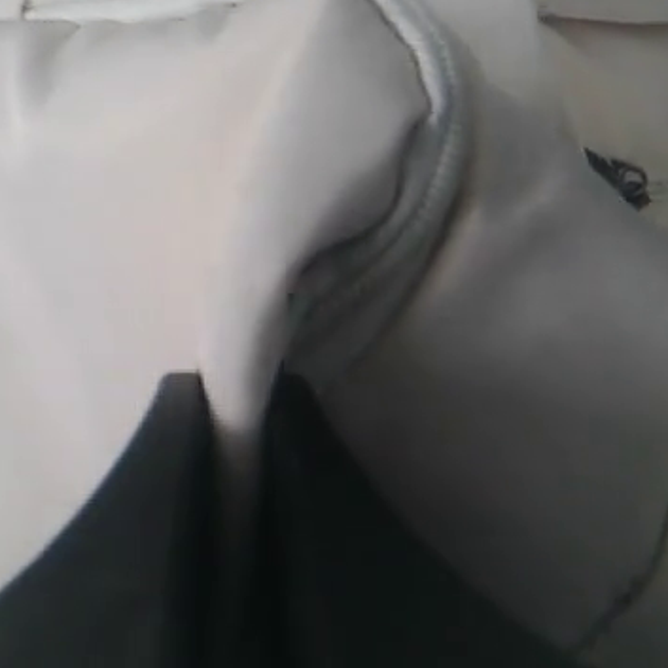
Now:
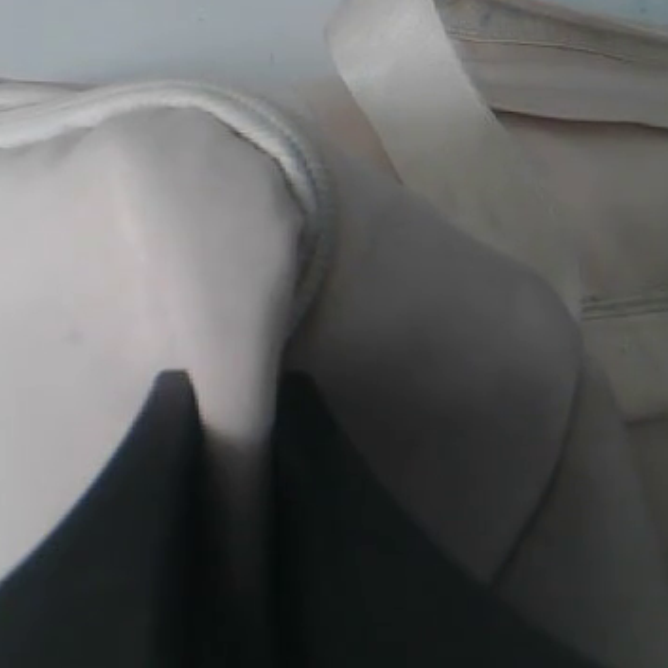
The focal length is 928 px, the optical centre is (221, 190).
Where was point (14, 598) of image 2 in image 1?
on the gripper
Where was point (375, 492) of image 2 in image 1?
on the gripper
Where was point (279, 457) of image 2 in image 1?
on the gripper
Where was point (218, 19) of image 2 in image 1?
out of view
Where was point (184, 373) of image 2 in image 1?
moved
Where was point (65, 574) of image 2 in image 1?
on the gripper
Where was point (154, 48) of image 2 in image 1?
out of view
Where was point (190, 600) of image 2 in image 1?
on the gripper
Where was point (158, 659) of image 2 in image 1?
on the gripper
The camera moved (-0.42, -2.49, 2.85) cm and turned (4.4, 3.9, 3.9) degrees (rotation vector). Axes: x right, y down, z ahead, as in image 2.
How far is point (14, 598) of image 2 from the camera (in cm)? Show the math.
In image 1: it moves with the camera, so can't triangulate
Depth ≈ 7.1 cm
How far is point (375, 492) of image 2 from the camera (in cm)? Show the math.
In image 1: it moves with the camera, so can't triangulate
Depth ≈ 8.7 cm
